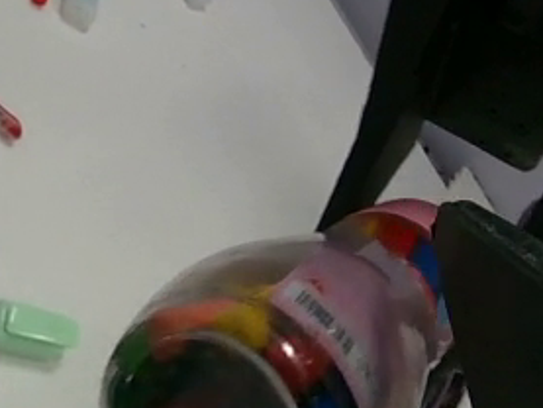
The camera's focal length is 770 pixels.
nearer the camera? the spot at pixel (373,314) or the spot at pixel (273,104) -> The spot at pixel (373,314).
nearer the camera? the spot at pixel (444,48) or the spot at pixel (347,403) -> The spot at pixel (347,403).
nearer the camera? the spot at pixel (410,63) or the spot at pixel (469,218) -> The spot at pixel (469,218).
